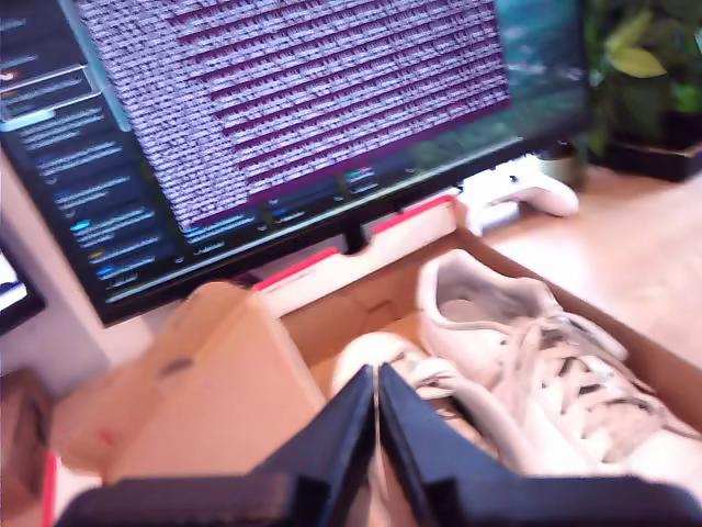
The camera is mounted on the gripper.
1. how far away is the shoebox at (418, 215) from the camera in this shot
18.4 in
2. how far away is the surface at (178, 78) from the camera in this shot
15.7 in
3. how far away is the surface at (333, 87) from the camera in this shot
17.6 in
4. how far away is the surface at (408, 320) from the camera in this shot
20.2 in
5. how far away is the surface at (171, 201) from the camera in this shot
16.8 in
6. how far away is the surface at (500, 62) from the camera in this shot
19.5 in
